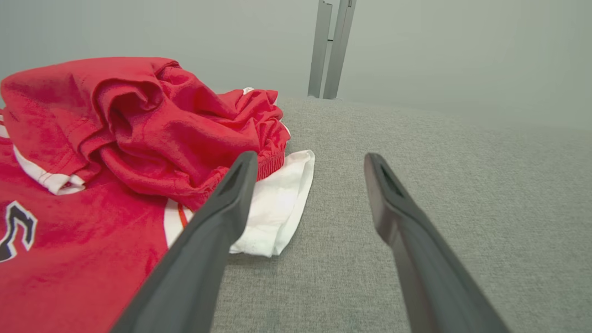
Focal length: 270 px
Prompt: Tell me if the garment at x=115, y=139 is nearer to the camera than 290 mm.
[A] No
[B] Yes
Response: [B] Yes

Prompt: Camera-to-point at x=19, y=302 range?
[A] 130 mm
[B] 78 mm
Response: [A] 130 mm

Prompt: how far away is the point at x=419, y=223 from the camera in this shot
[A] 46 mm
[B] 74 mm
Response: [B] 74 mm

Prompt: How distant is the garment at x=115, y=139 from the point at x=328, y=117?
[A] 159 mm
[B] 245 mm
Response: [B] 245 mm

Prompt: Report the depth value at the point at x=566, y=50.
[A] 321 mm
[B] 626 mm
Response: [B] 626 mm

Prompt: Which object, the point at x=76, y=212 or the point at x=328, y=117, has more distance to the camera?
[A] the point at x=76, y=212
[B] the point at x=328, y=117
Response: [B] the point at x=328, y=117

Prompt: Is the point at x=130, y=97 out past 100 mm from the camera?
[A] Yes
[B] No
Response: [A] Yes

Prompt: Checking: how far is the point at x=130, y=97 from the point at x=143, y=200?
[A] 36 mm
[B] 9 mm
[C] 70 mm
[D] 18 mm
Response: [C] 70 mm

